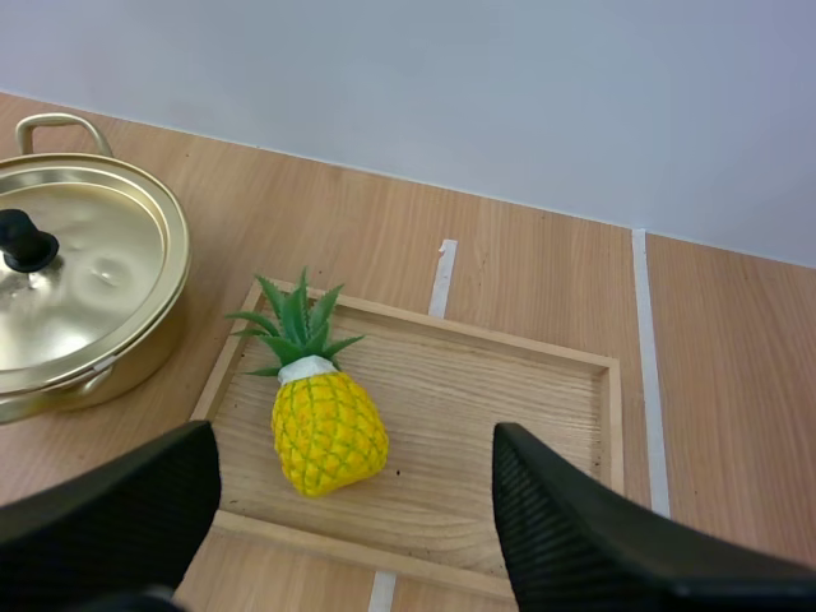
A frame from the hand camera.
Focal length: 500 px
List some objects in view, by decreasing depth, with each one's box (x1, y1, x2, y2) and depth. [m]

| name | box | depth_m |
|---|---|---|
| wooden tray | [193, 297, 623, 597] | 0.334 |
| gold metal pot | [0, 113, 190, 423] | 0.285 |
| yellow toy pineapple | [228, 270, 389, 497] | 0.253 |

